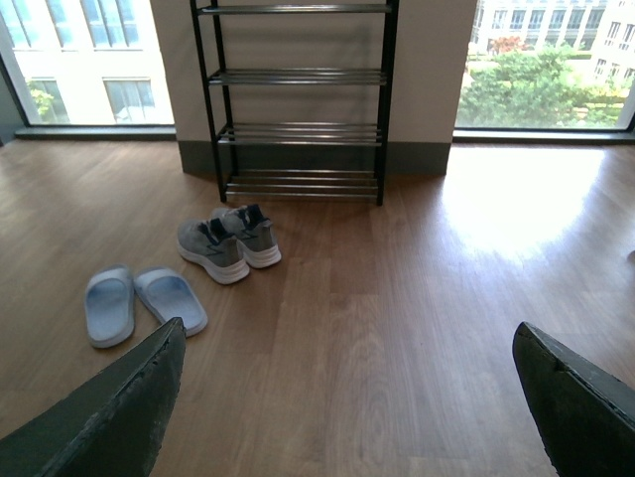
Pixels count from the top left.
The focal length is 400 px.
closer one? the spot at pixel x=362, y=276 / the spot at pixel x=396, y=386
The spot at pixel x=396, y=386 is closer.
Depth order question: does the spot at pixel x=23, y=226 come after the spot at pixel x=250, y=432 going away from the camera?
yes
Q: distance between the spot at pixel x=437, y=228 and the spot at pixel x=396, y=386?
I'd say 578 mm.
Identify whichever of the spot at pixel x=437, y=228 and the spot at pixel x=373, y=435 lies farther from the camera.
The spot at pixel x=437, y=228 is further away.
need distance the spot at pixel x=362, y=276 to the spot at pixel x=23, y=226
Roughly 1008 mm.
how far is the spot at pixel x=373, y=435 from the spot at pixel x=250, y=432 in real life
Estimated: 194 mm.
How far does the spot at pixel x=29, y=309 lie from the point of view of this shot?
Looks like 851 mm.
